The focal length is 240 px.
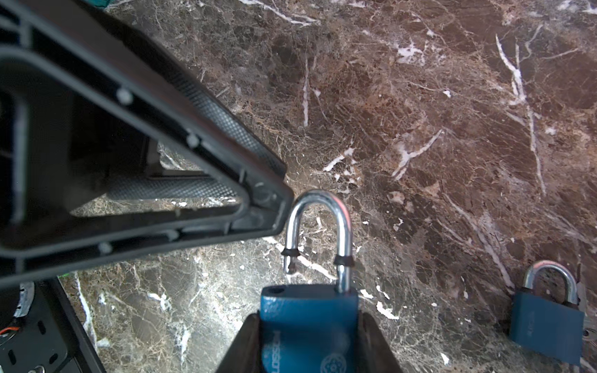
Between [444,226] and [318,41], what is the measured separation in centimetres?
24.7

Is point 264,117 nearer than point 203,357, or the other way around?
point 203,357

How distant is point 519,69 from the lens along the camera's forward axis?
246mm

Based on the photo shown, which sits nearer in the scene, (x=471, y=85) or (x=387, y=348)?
(x=387, y=348)

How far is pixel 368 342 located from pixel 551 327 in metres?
0.215

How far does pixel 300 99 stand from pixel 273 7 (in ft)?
0.454

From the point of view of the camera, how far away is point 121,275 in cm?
26.9

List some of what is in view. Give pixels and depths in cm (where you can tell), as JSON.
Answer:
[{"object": "loose blue padlock", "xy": [546, 323], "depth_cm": 18.0}, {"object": "key", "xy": [594, 335]}, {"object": "bench", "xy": [446, 119], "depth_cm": 24.8}]

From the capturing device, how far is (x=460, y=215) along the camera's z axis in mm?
224

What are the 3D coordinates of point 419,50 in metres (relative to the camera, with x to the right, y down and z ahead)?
(0.139, -0.146, 0.271)

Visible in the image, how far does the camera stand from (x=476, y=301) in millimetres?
205

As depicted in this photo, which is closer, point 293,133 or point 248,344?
point 248,344

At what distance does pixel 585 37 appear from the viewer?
0.794ft

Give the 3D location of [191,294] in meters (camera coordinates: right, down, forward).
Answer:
(-0.112, 0.107, 0.251)

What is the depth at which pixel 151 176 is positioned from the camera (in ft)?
0.351

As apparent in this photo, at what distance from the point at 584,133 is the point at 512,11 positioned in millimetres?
147

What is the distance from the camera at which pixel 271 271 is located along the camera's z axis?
0.242m

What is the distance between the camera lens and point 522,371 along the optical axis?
0.617ft
